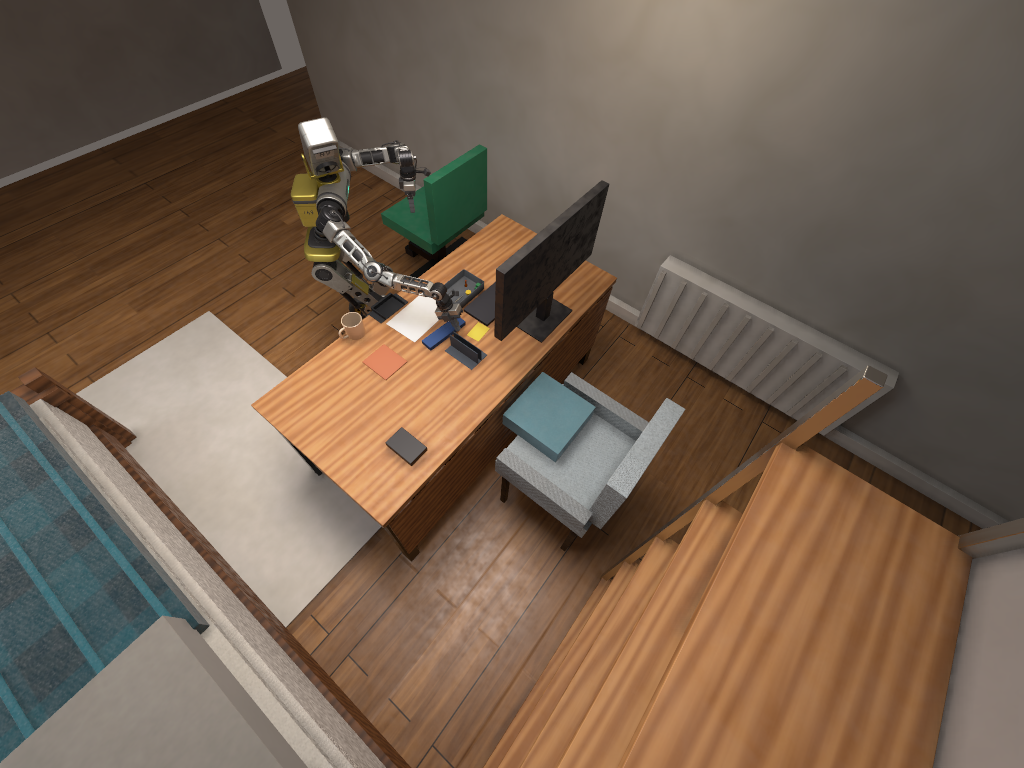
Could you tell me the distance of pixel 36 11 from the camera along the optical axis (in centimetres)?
331.9

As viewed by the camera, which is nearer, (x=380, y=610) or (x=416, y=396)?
(x=416, y=396)

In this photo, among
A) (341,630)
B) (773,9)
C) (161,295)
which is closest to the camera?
(773,9)

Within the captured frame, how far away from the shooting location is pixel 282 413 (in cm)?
181.9

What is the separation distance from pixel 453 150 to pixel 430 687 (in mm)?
3251

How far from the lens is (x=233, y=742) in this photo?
1215mm

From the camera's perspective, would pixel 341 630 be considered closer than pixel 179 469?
Yes

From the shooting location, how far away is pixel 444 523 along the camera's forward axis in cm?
234.1

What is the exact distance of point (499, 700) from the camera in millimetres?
1947

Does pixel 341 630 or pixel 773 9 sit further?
pixel 341 630

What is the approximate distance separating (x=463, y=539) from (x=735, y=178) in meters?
2.230

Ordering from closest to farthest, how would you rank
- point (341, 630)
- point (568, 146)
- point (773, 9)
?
point (773, 9) < point (341, 630) < point (568, 146)

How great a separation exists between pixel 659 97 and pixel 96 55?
4.644 m

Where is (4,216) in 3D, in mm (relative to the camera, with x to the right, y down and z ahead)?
(-3892, -1284, 3410)

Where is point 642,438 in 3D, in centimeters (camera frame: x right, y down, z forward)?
(46.8, 19.5, 159.3)

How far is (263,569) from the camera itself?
85.18 inches

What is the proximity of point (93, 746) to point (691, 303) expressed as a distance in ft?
9.772

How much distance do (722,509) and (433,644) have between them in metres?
1.547

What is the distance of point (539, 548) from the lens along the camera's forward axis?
229.8cm

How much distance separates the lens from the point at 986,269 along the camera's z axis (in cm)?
176.6

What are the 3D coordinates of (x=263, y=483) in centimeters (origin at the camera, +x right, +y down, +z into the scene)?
(-133.5, 53.4, 238.9)

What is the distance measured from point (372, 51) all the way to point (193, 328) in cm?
222.9

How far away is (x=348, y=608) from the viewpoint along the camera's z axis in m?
2.108
